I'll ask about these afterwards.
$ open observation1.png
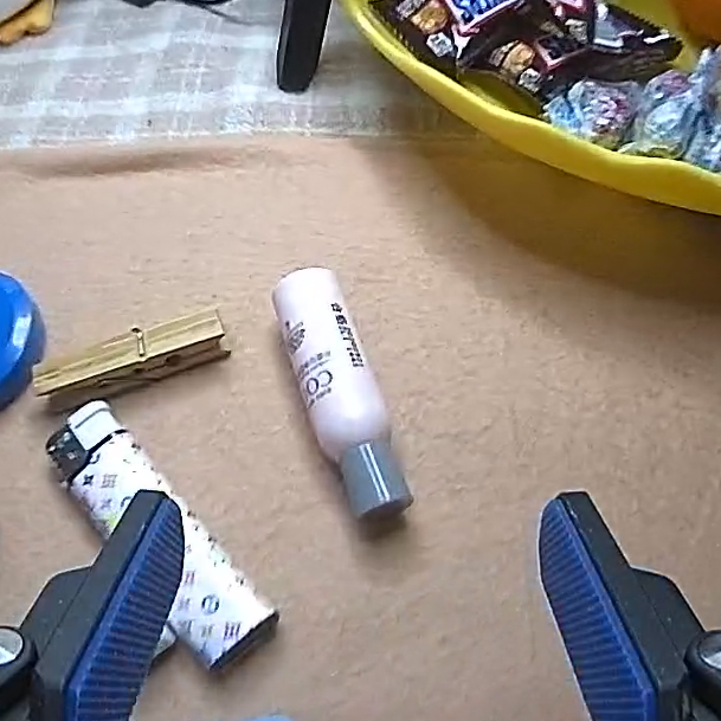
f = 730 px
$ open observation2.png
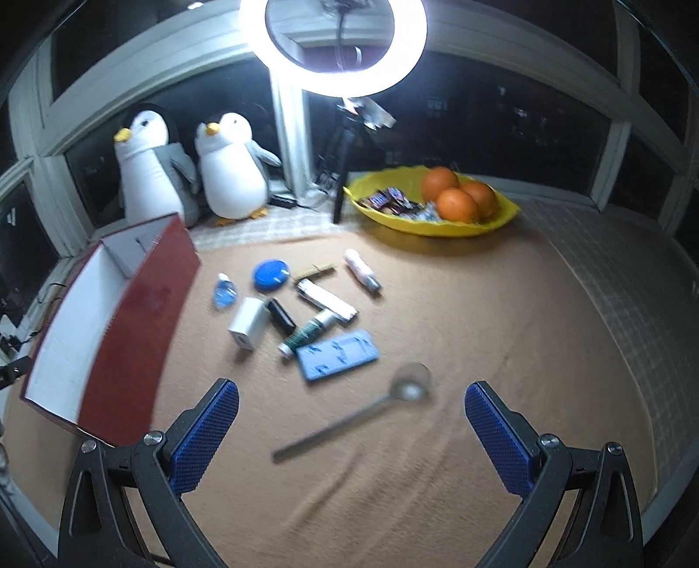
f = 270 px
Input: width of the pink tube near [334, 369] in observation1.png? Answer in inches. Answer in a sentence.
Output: I'd put it at 0.8 inches.
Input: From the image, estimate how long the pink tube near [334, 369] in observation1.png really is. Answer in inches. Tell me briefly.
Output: Around 2.9 inches long.
